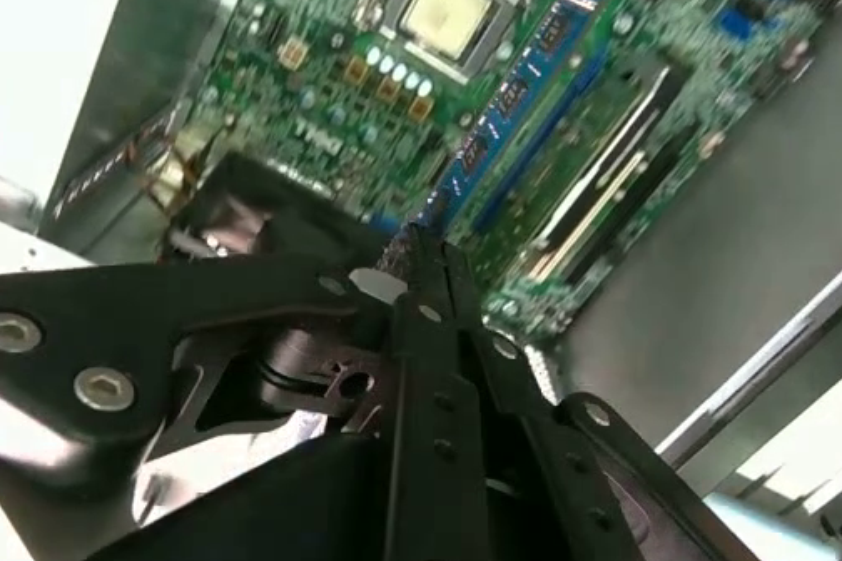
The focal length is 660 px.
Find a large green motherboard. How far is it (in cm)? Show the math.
Pixel: (468, 60)
Edge pixels: (186, 128), (727, 128)
Apparent size = 727 - 186 = 541 px
Real size ≈ 27.6 cm
Distance = focal length * real size / apparent size = 660 * 27.6 / 541 = 33.7 cm
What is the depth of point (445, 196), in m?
0.175
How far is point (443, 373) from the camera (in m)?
0.101
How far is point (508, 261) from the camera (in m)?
0.300
